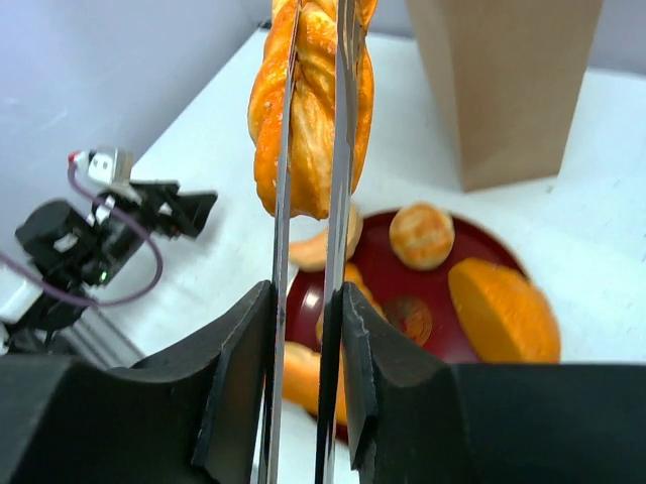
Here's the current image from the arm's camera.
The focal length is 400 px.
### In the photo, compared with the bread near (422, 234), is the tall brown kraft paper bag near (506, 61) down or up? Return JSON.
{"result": "up"}

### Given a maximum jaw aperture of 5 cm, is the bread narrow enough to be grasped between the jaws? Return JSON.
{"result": false}

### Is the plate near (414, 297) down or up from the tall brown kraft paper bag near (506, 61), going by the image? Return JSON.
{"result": "down"}

